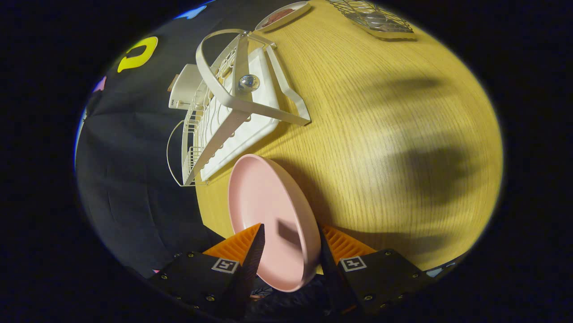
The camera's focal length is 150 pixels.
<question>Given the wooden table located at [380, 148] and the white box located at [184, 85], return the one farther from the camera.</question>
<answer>The white box</answer>
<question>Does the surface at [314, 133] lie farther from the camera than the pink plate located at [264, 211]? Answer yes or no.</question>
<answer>No</answer>
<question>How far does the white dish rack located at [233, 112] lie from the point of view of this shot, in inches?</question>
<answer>3.6 inches</answer>
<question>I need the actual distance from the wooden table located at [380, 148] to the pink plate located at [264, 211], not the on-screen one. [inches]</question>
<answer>6.3 inches</answer>
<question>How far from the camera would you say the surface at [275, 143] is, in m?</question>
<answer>0.181 metres</answer>
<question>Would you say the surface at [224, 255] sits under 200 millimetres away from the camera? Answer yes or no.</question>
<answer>Yes</answer>
